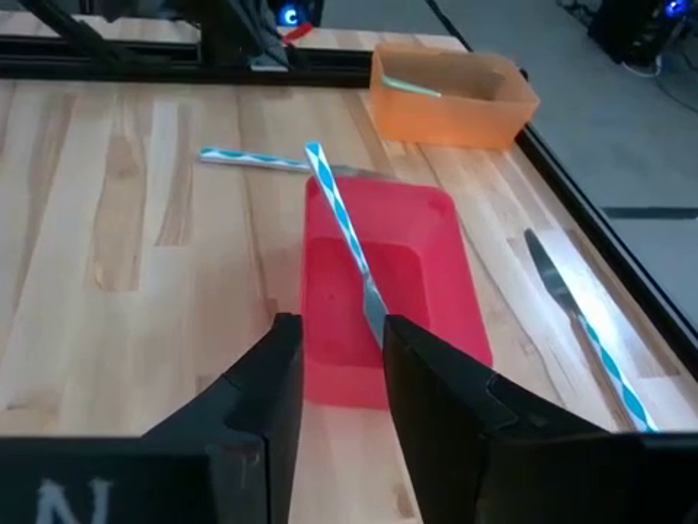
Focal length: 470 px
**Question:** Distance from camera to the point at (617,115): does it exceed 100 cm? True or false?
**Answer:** True

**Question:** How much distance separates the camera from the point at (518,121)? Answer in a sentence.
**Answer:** The distance from the camera to the point at (518,121) is 56.6 cm.

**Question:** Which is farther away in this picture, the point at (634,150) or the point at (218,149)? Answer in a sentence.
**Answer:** Between the point at (634,150) and the point at (218,149), the object deeper in the scene is the point at (634,150).

